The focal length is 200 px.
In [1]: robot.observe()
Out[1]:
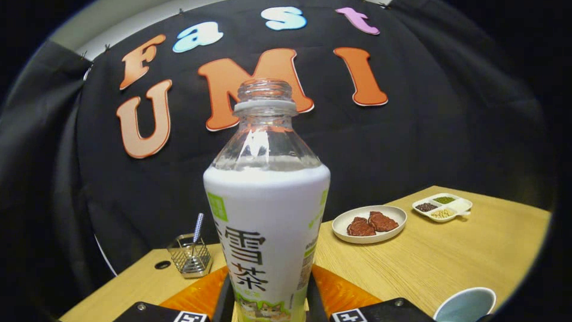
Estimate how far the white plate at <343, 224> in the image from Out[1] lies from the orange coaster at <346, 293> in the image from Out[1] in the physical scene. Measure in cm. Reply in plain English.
That's roughly 41 centimeters.
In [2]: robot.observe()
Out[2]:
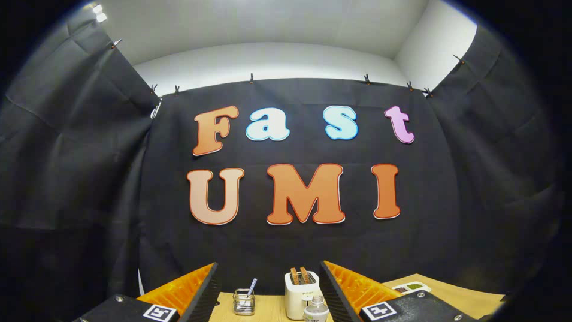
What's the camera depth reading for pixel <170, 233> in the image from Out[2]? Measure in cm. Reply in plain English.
78 centimeters.
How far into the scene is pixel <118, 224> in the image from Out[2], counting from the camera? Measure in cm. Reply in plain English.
Maybe 61 centimeters.
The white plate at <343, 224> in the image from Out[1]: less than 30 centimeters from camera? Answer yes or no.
no
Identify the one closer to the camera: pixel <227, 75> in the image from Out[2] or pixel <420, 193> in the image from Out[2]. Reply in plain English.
Pixel <420, 193> in the image from Out[2], by the look of it.
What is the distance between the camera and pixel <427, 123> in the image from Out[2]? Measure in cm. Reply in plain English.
The depth is 106 centimeters.
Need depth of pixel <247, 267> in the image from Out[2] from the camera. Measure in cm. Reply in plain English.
The depth is 72 centimeters.
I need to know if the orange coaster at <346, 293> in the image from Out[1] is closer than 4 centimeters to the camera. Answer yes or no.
no
